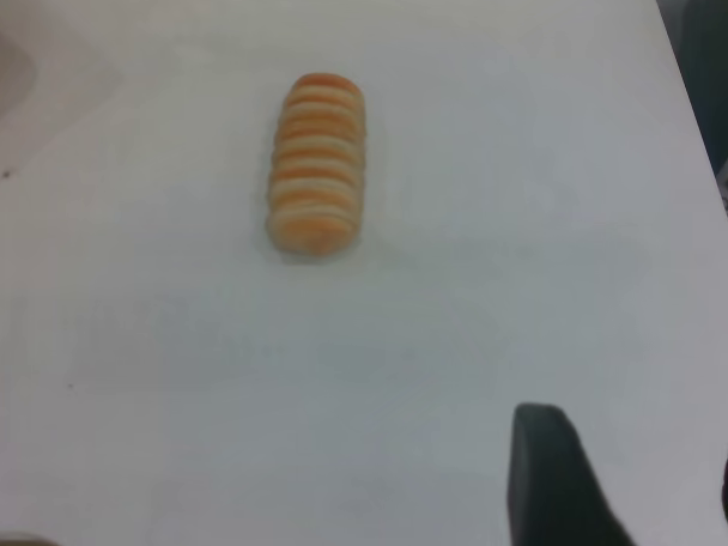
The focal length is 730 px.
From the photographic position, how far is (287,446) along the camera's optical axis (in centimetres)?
42.3

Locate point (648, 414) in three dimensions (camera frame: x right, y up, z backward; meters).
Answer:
(0.172, -0.086, -0.445)

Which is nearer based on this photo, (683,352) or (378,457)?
(378,457)

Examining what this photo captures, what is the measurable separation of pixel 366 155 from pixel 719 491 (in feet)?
1.029

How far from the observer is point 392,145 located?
542 mm

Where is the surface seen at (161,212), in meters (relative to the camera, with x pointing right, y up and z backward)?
(-0.139, 0.042, -0.501)

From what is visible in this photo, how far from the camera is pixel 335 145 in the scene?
486 millimetres

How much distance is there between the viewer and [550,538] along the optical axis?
8.5 cm

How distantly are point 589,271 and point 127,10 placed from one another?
42.0 cm

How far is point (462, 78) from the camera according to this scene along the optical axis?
58.0 cm

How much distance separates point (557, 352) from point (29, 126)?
15.90 inches

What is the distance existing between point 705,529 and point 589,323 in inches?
5.32

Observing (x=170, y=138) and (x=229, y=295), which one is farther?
(x=170, y=138)

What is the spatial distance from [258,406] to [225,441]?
27mm

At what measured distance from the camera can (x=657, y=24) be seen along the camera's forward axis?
623mm

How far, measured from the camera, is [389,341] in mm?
460

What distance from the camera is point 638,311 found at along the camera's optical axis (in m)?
0.481

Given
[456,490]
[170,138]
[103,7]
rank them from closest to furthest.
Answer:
[456,490], [170,138], [103,7]

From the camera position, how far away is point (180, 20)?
596mm

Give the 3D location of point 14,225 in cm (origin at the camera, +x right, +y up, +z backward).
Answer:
(-23.3, 3.2, -49.0)

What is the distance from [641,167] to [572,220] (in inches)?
3.00

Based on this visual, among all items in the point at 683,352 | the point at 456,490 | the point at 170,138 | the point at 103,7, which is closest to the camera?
the point at 456,490
